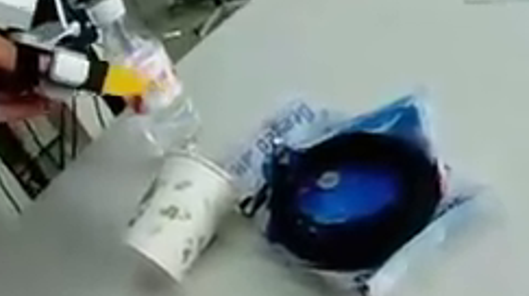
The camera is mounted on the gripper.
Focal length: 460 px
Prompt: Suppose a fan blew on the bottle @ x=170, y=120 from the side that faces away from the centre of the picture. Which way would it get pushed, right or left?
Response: Right.

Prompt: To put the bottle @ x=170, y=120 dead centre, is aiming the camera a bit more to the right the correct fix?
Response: No.

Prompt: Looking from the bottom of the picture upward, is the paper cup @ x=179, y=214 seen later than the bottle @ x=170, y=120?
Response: No.

